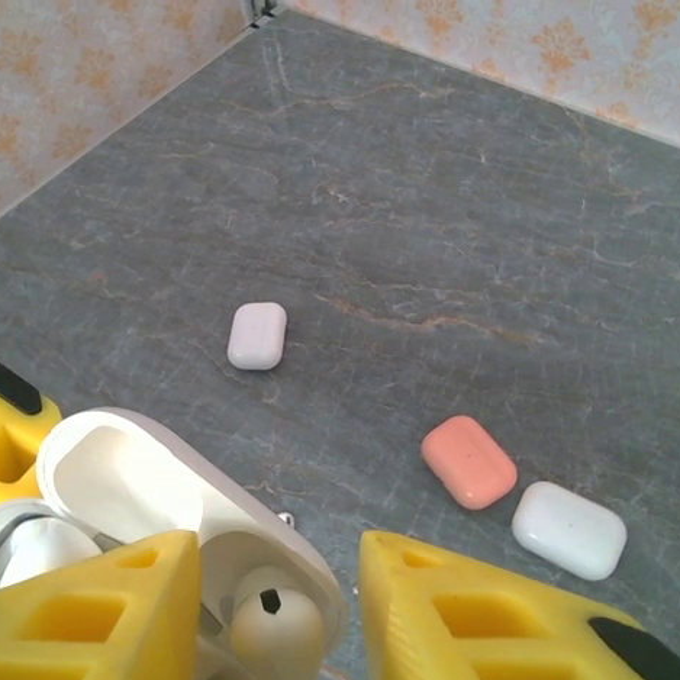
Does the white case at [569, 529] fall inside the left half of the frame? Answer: no
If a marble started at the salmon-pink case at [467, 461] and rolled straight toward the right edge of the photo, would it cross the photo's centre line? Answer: no
